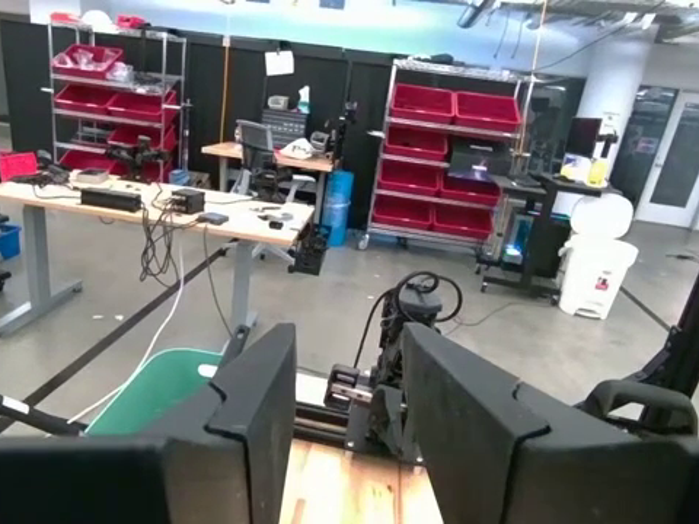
* **depth separation pixel 680,466 to pixel 29,61 (meters):** 4.46
* **farther item, pixel 277,447 vs pixel 291,267:** pixel 291,267
* **distance from camera to pixel 428,96 (meters):** 4.28
* **distance from camera to pixel 494,245 (meters):** 4.24
* **depth to pixel 302,152 (meters):** 4.07
* **3D distance between pixel 680,466 and pixel 291,267 (meters):** 3.85
